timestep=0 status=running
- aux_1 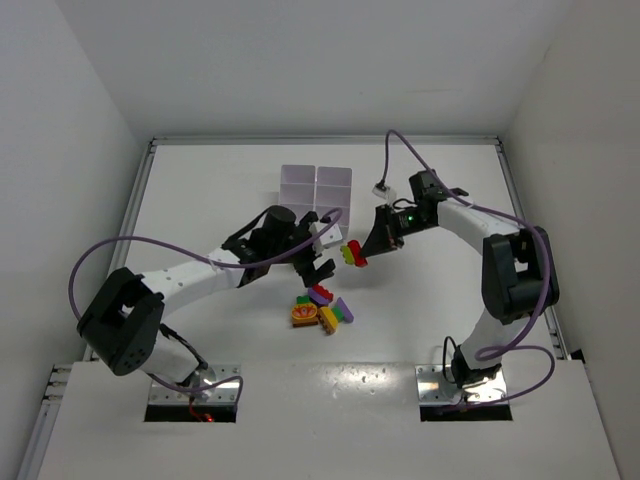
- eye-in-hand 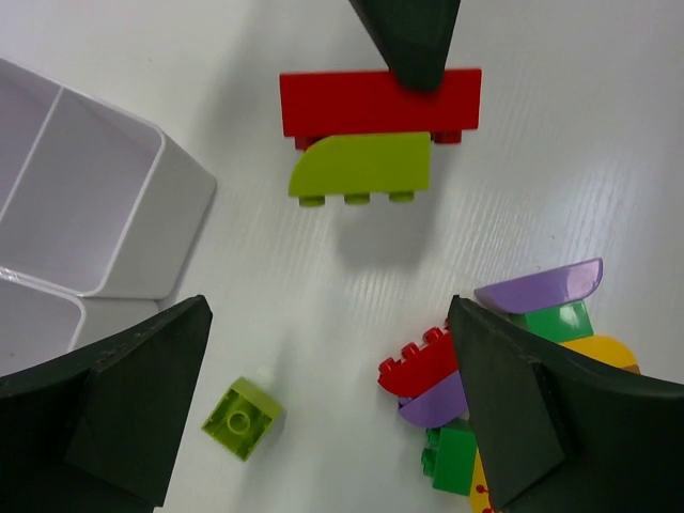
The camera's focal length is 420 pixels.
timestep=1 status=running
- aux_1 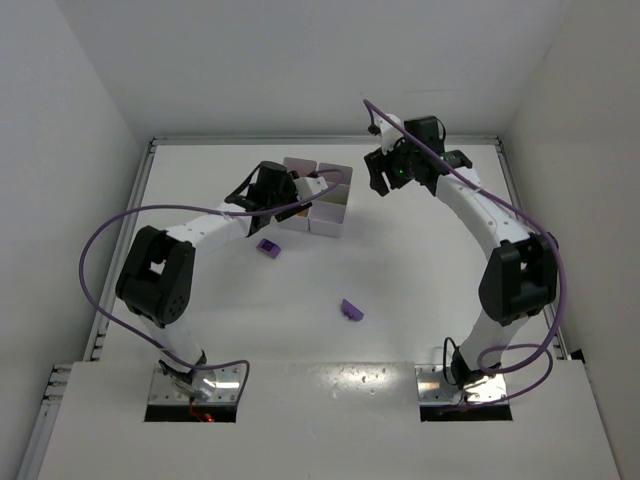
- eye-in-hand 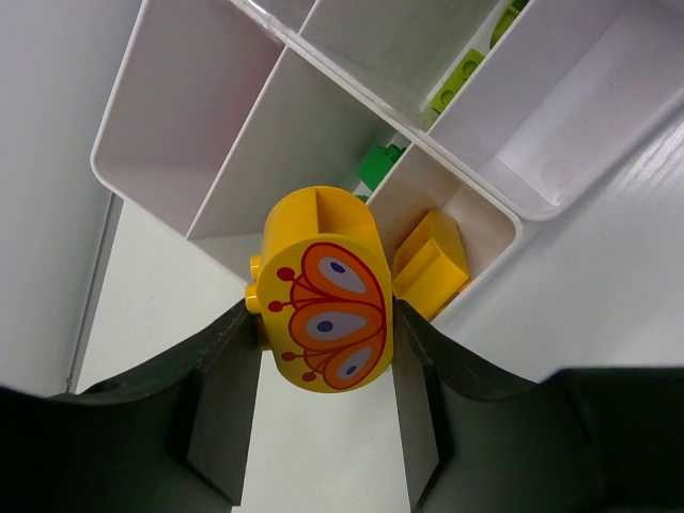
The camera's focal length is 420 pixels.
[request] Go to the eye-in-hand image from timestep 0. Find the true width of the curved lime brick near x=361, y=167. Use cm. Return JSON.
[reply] {"value_cm": 2.4}
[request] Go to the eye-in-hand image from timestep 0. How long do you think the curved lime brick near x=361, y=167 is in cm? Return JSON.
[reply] {"value_cm": 4.6}
